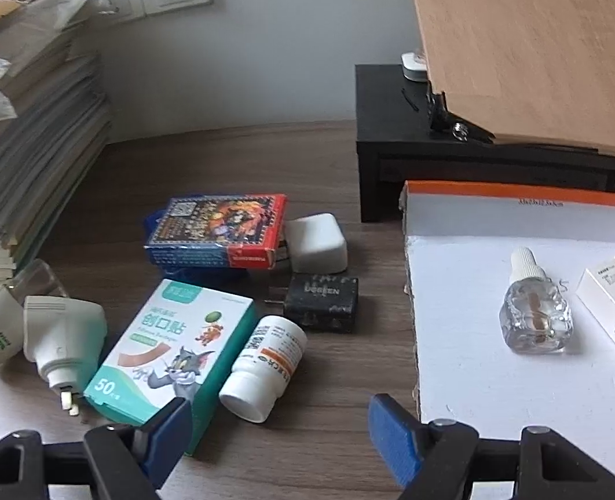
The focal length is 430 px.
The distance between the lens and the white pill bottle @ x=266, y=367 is 0.223 metres.
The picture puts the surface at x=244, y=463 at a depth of 0.211 metres.
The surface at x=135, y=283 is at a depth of 0.329 metres.
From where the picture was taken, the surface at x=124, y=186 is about 0.451 metres away.
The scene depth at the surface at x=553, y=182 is 0.304 metres.
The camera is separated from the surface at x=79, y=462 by 0.074 metres.
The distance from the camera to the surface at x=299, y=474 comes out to 0.204 metres.
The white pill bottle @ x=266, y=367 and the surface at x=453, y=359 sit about 0.113 metres from each other.
